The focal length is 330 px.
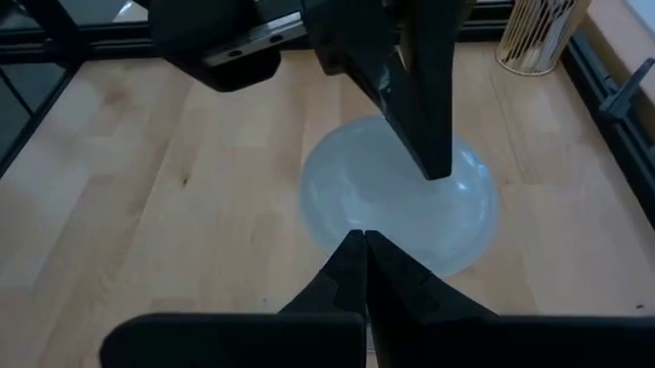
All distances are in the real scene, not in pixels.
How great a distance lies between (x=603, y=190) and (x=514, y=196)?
0.293 ft

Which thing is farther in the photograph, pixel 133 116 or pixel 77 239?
pixel 133 116

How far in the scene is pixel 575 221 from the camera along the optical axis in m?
0.32

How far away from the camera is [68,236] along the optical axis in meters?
0.35

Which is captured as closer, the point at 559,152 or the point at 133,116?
the point at 559,152

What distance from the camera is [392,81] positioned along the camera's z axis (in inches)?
5.09

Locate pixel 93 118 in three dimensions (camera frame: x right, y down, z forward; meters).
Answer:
(-0.325, -0.094, 0.452)

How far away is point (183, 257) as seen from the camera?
0.33m

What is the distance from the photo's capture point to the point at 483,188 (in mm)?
140

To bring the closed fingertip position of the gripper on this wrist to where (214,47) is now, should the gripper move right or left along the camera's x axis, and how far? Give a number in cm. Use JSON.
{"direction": "left", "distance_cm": 6.0}

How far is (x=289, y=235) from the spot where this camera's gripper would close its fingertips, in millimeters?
232

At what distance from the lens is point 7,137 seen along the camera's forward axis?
17.35 inches

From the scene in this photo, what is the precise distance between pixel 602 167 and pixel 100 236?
0.54m

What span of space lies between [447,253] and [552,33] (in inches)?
16.24

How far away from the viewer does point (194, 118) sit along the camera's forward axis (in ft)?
1.43

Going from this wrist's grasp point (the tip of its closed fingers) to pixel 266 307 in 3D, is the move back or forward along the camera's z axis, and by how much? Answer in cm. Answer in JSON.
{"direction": "forward", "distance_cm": 18.7}

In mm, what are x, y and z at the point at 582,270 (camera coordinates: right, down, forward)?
(223, 75, 293)

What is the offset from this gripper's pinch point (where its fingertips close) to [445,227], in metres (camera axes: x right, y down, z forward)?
(0.035, -0.002, 0.022)

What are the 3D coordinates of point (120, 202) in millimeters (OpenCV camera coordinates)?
(-236, 18, 371)

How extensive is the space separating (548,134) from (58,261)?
545mm

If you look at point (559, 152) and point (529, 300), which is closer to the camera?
point (529, 300)

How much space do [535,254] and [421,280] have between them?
0.29 m

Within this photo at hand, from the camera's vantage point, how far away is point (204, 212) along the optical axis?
356 millimetres

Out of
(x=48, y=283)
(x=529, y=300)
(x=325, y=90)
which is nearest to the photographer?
(x=529, y=300)

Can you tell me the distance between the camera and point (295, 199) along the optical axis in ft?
1.17

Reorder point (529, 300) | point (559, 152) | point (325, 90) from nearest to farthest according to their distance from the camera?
point (529, 300)
point (559, 152)
point (325, 90)

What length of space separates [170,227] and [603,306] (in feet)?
1.33
